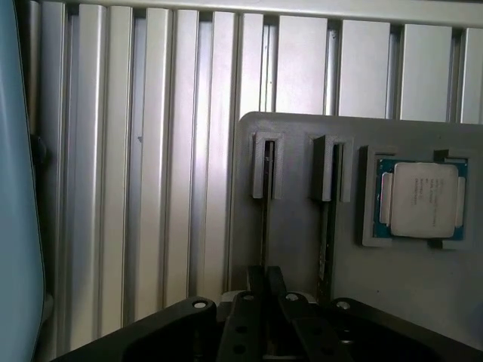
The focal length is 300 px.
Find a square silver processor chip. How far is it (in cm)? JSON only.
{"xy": [425, 188], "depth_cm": 16.5}
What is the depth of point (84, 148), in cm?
18.0
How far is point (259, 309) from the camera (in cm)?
9.9
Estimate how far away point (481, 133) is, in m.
0.180
